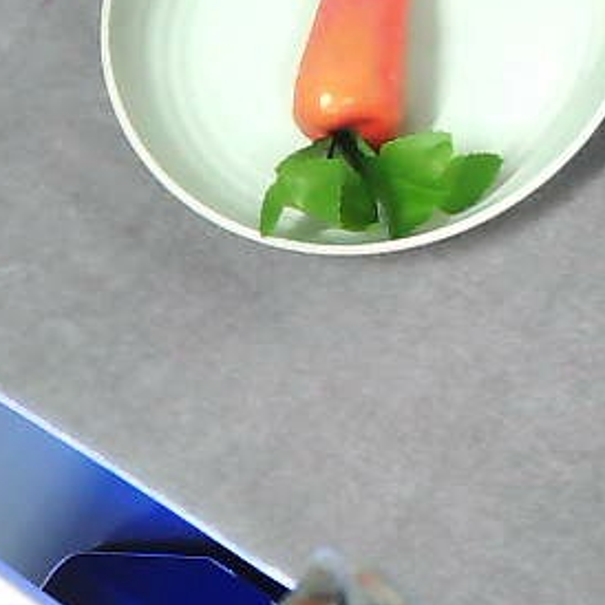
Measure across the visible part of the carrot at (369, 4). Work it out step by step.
Real size ≈ 3.1 cm
Endpoints: (322, 1), (408, 7)
Size in the image = √((408 - 322)² + (7 - 1)²) = 86 px
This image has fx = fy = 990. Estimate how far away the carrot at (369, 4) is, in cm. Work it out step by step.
Distance from the camera = focal length × real size / size in the image = 990 × 3.1 / 86 = 35.7 cm
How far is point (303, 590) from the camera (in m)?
0.120
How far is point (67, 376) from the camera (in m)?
0.368
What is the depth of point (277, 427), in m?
0.351
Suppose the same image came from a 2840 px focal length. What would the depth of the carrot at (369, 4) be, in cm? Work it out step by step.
Distance from the camera = focal length × real size / size in the image = 2840 × 3.1 / 86 = 102.4 cm
